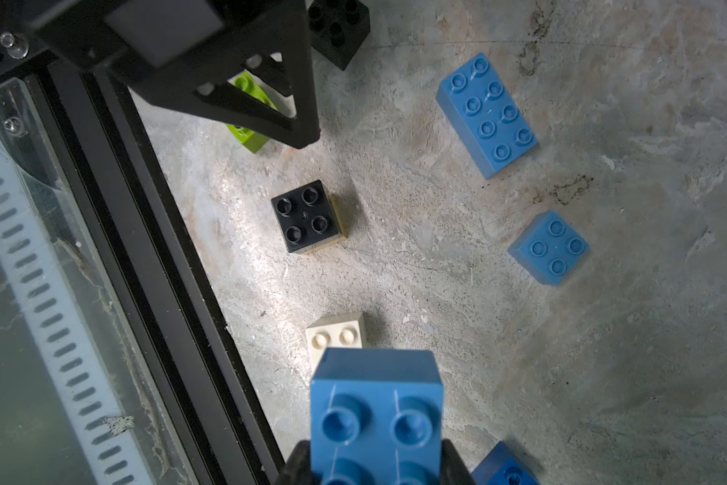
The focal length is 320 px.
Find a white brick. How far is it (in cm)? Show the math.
Location: (336, 331)
Edges: (307, 345), (364, 334)
Size in the image = √((364 − 307)² + (345 − 334)²) = 58 px
Actual size ≈ 3.3 cm
Distance from the camera = focal length × actual size ÷ size in the image = 320 × 3.3 ÷ 58 = 18.2 cm
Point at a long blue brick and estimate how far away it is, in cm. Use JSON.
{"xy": [376, 402], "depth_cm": 8.3}
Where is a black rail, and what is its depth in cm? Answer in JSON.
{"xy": [155, 242], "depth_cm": 22.7}
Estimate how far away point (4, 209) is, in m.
0.229
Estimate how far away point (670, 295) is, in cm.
21.5
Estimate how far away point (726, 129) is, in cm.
20.7
